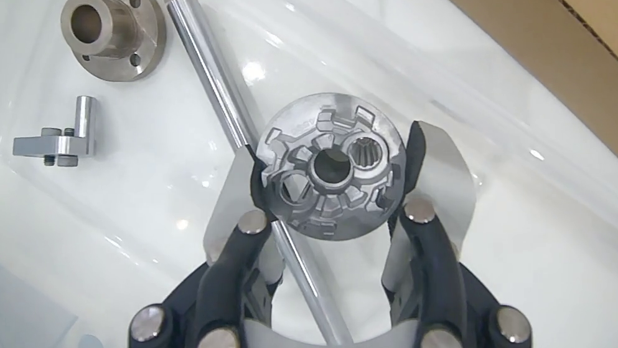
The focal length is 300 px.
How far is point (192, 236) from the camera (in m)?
0.189
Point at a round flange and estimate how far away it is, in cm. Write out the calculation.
Location: (111, 22)
Opposite edges: (73, 52), (157, 3)
Size in pixels = sqrt((157 - 73)^2 + (52 - 3)^2) = 97 px
Actual size: about 4.8 cm
Distance = focal length * actual size / size in pixels = 300 * 4.8 / 97 = 14.8 cm
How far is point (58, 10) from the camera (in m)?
0.168
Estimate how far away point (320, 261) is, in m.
0.186
